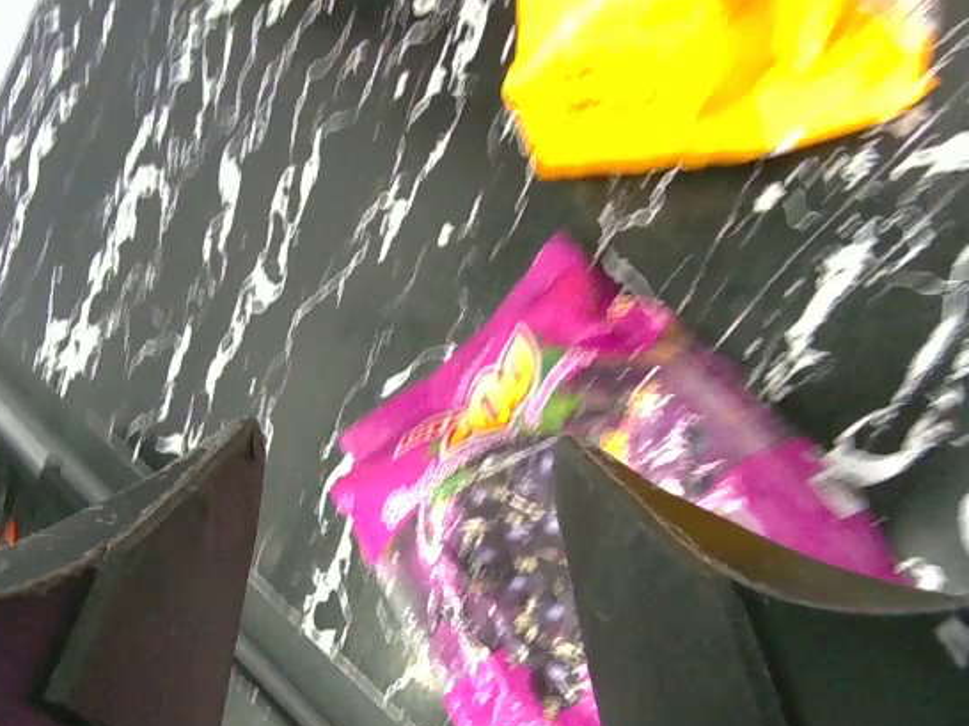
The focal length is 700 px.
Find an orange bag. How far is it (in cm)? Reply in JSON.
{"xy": [678, 45], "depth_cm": 22.2}
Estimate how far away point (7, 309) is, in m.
0.515
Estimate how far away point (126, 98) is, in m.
0.482
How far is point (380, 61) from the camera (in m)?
0.367
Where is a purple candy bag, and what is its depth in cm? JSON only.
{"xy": [446, 494], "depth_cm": 22.5}
